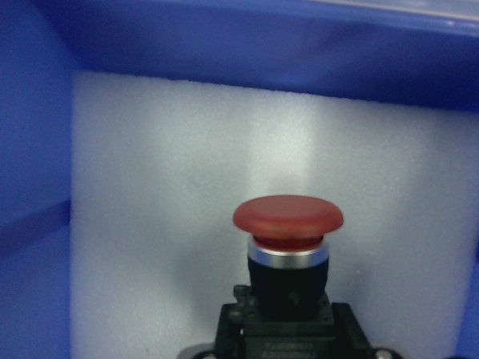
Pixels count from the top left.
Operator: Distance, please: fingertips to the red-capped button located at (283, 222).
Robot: Around 56 mm
